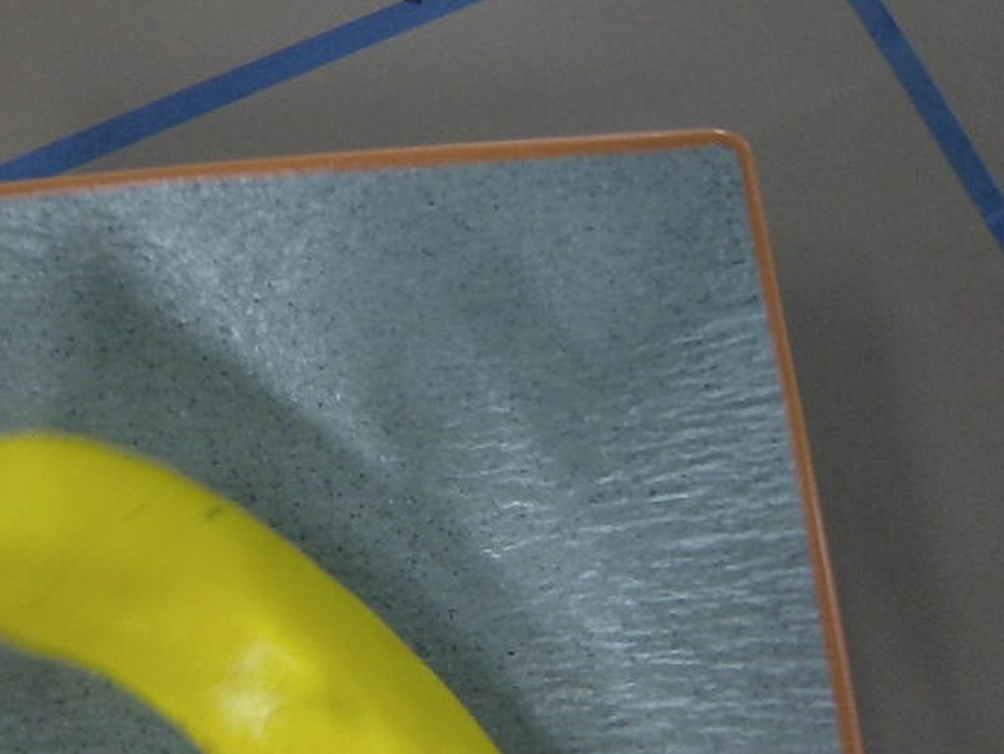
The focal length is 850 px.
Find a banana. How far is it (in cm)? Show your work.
Position in the image: (59, 546)
Edges: (152, 706), (246, 513)
Size in pixels = √((246 - 152)² + (706 - 513)²) = 215 px
Physical size ≈ 4.4 cm
Depth = focal length × physical size / size in pixels = 850 × 4.4 / 215 = 17.4 cm
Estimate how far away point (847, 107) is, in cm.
27.4
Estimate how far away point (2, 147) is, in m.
0.259
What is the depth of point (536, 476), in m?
0.192
